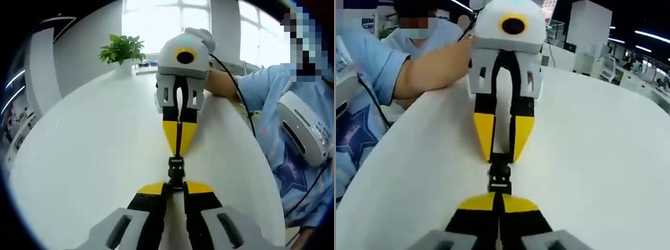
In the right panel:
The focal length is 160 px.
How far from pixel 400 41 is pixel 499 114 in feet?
2.275

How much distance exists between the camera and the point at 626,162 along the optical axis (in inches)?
7.14

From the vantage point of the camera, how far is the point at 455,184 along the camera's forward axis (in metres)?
0.137

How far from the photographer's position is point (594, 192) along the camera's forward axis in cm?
14.0

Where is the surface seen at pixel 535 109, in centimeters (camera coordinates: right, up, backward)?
(6.0, 2.9, -28.2)

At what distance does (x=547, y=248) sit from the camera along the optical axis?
0.152 feet

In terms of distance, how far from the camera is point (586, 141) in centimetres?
21.7

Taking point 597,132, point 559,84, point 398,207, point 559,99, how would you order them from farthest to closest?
1. point 559,84
2. point 559,99
3. point 597,132
4. point 398,207

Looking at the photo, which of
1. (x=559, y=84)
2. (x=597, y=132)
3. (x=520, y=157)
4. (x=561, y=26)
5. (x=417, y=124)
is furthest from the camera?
(x=561, y=26)

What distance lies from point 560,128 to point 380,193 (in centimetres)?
26.0

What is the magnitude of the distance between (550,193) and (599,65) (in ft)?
12.629

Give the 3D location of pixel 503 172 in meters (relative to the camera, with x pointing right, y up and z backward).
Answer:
(0.000, -0.044, -0.141)

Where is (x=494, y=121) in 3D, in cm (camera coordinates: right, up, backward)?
(-0.8, 0.4, -14.7)

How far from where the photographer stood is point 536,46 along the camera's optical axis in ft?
0.455

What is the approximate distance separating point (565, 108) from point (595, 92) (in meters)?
0.233

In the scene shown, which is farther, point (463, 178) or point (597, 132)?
point (597, 132)

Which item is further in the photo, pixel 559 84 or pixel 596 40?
pixel 596 40

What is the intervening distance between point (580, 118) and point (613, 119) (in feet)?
0.374

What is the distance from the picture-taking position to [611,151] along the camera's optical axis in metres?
0.202

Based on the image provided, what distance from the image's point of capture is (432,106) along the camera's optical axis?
0.817 ft

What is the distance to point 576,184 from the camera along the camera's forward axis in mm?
149

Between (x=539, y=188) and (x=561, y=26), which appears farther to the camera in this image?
(x=561, y=26)

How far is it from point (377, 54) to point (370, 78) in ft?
0.156
